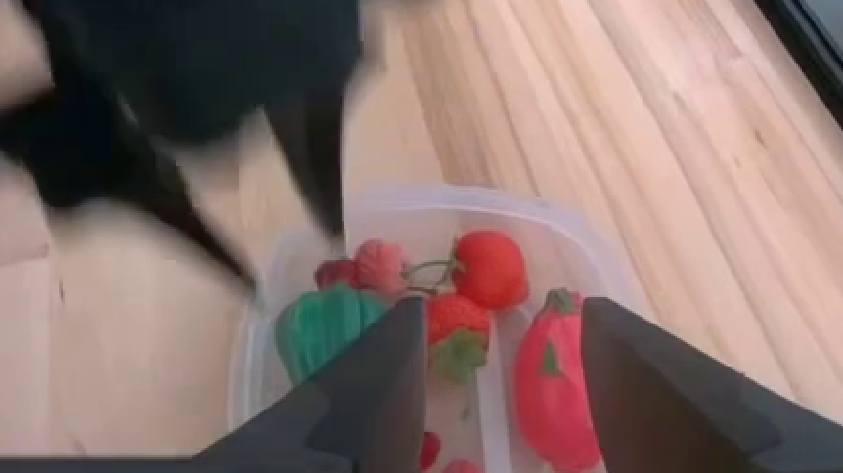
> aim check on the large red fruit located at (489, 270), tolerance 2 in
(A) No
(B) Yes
A
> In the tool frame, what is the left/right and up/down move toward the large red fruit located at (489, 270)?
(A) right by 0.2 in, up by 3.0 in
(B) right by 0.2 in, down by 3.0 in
B
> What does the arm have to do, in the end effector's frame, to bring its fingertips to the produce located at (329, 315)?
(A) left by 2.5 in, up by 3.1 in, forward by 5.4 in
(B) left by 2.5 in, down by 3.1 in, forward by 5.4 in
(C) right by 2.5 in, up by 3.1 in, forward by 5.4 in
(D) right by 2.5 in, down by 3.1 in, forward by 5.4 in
B
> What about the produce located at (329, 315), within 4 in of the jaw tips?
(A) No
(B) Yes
A
